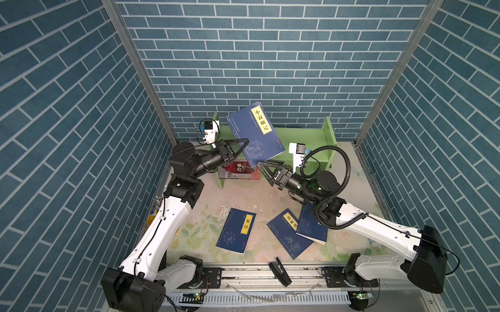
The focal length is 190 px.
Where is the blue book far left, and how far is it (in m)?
(236, 230), 0.866 m
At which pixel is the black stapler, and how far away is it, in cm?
(278, 270), 76.0 cm
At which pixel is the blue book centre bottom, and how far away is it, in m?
(284, 226), 0.886 m
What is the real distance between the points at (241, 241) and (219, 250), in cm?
9.6
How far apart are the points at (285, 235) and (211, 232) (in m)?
0.335
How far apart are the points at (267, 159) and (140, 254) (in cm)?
40.3
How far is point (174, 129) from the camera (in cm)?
121.3
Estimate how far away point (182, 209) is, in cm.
48.4
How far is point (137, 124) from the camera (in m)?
0.907
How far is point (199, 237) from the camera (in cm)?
86.1
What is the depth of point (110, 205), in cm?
72.9
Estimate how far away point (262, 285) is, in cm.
74.1
